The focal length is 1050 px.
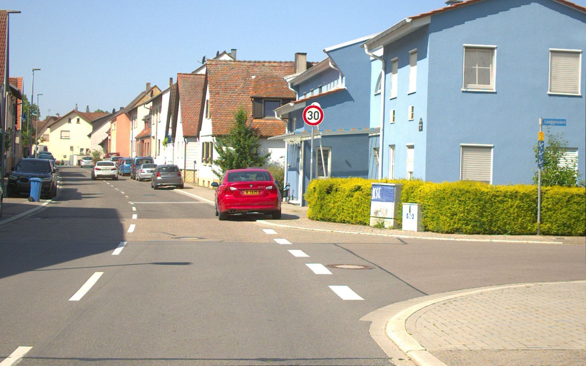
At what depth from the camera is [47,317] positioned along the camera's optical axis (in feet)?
34.8

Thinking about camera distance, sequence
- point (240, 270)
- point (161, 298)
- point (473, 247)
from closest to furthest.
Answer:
point (161, 298) → point (240, 270) → point (473, 247)

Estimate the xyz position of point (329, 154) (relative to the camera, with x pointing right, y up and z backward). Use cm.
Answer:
(153, 99, -4133)

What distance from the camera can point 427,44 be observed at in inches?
1195

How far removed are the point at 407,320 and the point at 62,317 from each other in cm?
349

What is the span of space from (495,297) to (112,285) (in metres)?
4.85

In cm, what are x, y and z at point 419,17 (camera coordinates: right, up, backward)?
(352, 440, -2864)

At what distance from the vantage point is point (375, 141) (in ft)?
130

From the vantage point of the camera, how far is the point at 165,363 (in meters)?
8.29

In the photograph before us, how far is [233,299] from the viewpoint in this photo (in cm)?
1221

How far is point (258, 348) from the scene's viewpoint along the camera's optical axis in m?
9.01

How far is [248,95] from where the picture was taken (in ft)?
205

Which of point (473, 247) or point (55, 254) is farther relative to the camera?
point (473, 247)

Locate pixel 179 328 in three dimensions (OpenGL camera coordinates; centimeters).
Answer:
(-106, -141, -999)

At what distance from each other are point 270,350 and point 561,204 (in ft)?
54.3

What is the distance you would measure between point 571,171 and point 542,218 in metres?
4.80

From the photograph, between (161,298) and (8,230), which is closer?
(161,298)

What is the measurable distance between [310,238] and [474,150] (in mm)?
8249

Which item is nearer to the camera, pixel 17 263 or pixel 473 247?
pixel 17 263

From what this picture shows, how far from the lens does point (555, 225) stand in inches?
952

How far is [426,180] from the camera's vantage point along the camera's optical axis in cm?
2924

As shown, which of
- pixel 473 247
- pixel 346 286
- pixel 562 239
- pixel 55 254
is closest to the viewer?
pixel 346 286

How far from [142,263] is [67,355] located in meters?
7.69
